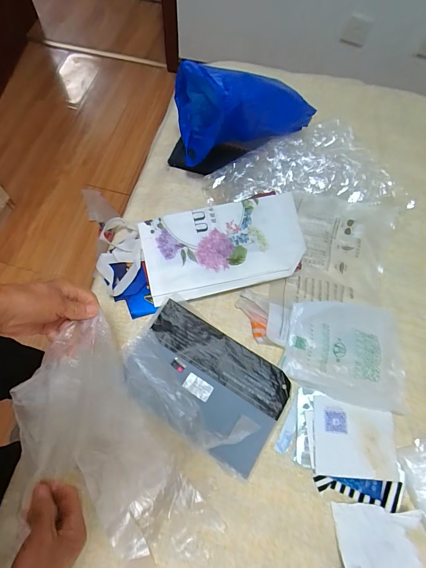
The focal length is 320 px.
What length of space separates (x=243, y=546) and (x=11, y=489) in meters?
0.385

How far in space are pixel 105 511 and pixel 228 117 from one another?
2.224 feet

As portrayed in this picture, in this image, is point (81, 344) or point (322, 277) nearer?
point (81, 344)

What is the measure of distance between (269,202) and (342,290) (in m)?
0.226

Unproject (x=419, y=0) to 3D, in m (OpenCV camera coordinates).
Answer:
(0.672, -0.927, 1.084)

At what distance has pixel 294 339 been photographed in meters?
0.577

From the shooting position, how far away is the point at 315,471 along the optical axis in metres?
0.536

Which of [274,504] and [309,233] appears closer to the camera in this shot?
[274,504]

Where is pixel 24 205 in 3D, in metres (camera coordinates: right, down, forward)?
(-0.782, -0.326, 1.281)

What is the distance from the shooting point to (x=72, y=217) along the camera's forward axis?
1.188m

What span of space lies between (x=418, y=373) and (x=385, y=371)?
0.088 metres

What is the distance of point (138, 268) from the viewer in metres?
0.618

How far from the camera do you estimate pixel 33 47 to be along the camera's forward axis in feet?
5.036

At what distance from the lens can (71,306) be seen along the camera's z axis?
42.1 centimetres

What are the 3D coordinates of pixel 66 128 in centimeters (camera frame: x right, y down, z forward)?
(-69.9, -74.0, 147.9)

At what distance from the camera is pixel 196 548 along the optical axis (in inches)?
19.47

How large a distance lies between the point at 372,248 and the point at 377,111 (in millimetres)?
354

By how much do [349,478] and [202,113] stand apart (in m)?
0.722

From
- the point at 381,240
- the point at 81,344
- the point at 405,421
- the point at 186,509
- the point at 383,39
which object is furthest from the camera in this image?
the point at 383,39

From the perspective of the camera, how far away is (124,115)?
140.7 centimetres

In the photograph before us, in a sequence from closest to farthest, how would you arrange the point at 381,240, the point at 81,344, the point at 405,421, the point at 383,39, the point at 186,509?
1. the point at 81,344
2. the point at 186,509
3. the point at 405,421
4. the point at 381,240
5. the point at 383,39

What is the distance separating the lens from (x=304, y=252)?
0.655 meters

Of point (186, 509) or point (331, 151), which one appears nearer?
point (186, 509)
